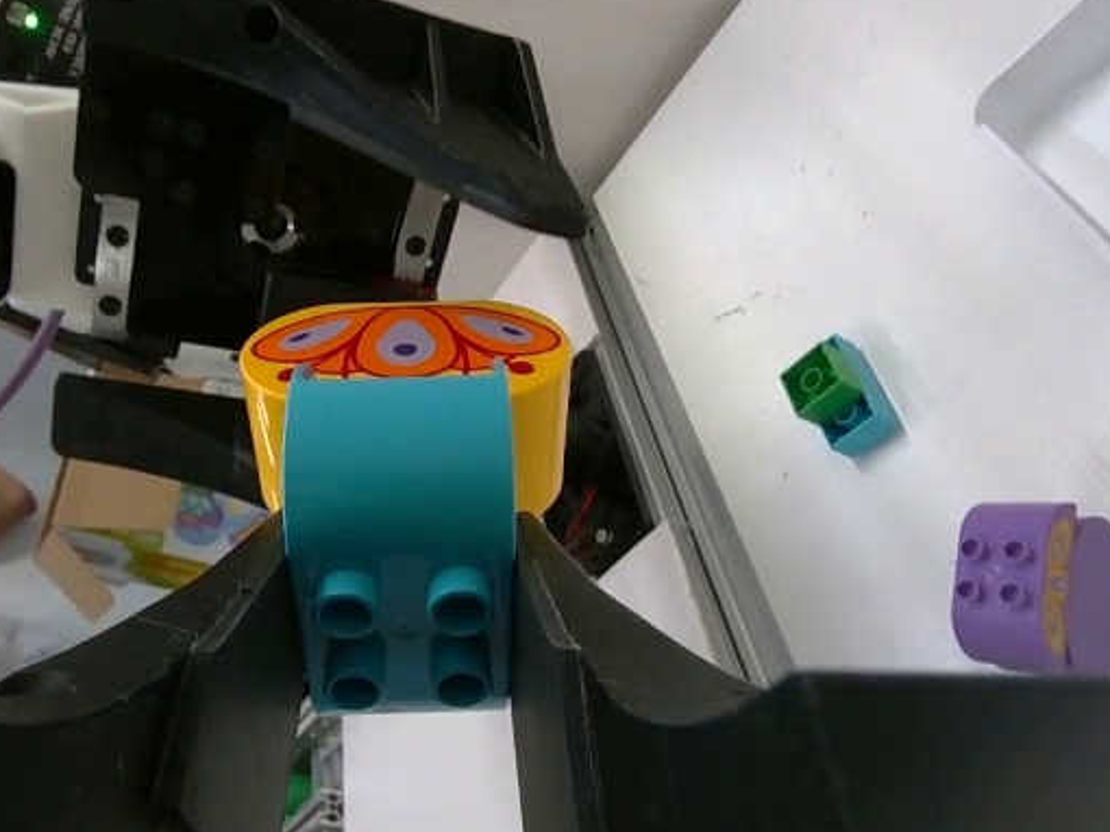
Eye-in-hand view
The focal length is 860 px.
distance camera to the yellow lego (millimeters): 164
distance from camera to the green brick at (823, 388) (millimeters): 462
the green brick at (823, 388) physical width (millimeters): 36
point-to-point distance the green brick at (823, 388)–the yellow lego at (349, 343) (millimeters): 373
